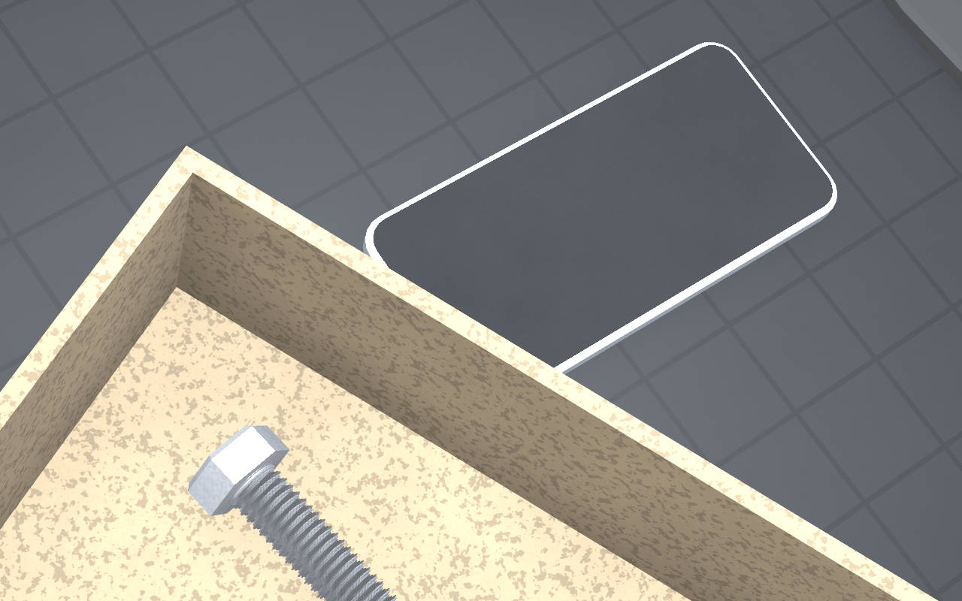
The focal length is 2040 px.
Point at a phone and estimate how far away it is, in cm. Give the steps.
Pixel: (612, 210)
Opposite edges: (544, 127), (659, 317)
Apparent size = √((659 − 544)² + (317 − 127)²) = 222 px
Actual size ≈ 6.9 cm
Distance from the camera = focal length × actual size / apparent size = 2040 × 6.9 / 222 = 63.4 cm
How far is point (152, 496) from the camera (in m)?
0.557
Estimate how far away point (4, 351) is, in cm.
56.8
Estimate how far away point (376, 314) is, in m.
0.530
